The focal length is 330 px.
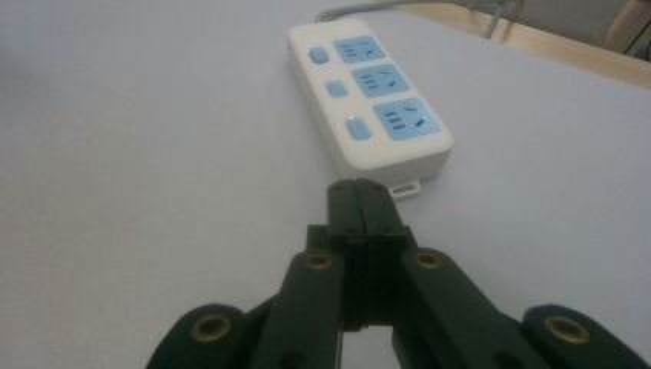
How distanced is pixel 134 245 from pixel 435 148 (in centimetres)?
18.4

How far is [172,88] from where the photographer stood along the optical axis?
27.6 centimetres

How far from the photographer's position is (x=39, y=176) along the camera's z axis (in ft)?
0.718

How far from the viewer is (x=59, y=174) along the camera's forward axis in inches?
8.65

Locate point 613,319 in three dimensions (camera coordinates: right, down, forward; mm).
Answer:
(150, 69, 171)

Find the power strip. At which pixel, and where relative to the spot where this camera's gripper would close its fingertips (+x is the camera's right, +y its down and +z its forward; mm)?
[367,97], offset (21, -68, 114)

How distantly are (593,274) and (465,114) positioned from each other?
0.137 meters

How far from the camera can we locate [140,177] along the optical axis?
0.219 m

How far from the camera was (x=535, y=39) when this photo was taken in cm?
37.0

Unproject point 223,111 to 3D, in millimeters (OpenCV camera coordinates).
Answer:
(-79, -58, 260)

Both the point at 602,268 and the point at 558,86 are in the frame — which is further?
the point at 558,86

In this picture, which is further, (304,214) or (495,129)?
(495,129)

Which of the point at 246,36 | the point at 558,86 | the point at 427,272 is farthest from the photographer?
the point at 246,36

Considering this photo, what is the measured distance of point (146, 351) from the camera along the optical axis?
0.158 meters

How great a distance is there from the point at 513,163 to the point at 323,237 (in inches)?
7.77

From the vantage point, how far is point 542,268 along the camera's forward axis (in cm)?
18.7

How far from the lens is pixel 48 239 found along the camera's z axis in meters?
0.191

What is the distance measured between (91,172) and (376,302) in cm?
22.1
